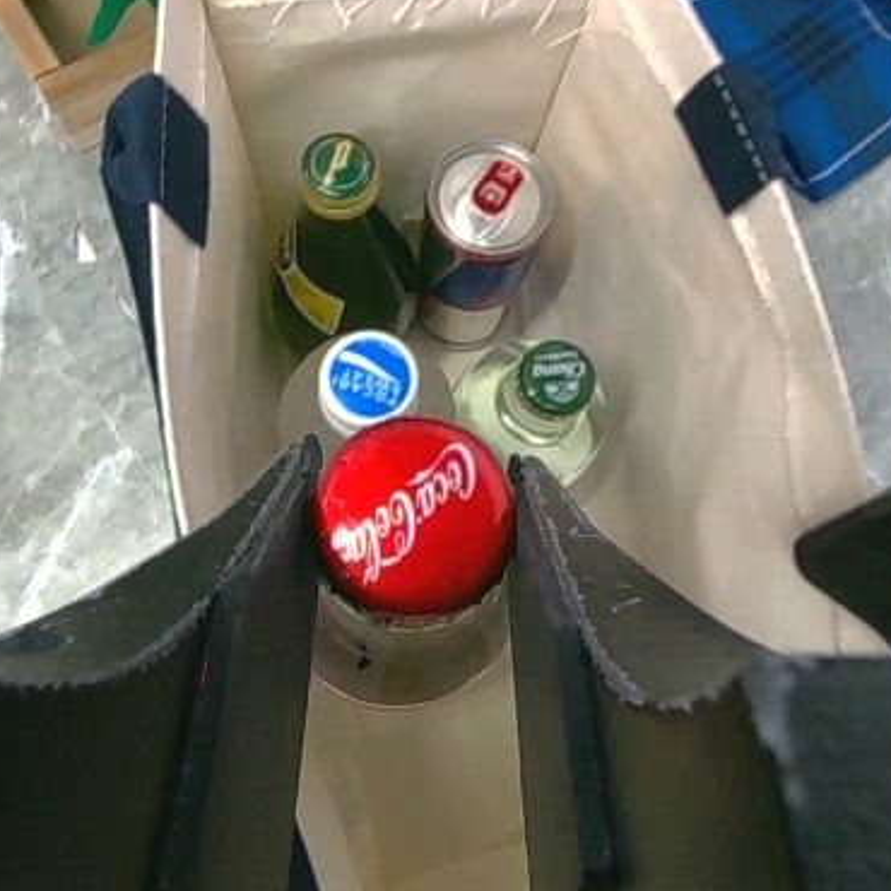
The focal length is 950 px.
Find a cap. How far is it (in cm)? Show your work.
Position in the image: (417, 509)
Opposite edges: (415, 420), (415, 617)
Span in the image = 617 - 420 = 197 px
True span ≈ 2.6 cm
Depth = focal length * true span / span in the image = 950 * 2.6 / 197 = 12.5 cm
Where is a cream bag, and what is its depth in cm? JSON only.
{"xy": [422, 30], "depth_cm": 31.1}
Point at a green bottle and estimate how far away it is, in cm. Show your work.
Position in the image: (347, 275)
Opposite edges: (278, 255), (392, 227)
Span in the image = sqrt((392 - 278)^2 + (255 - 227)^2) = 117 px
True span ≈ 4.8 cm
Depth = focal length * true span / span in the image = 950 * 4.8 / 117 = 39.0 cm
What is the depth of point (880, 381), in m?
0.53
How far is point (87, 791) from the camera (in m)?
0.06
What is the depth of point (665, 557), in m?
0.34
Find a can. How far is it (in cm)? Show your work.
Position in the image: (492, 186)
Opposite edges: (425, 217), (528, 264)
Span in the image = sqrt((528 - 425)^2 + (264 - 217)^2) = 113 px
True span ≈ 4.8 cm
Depth = focal length * true span / span in the image = 950 * 4.8 / 113 = 40.4 cm
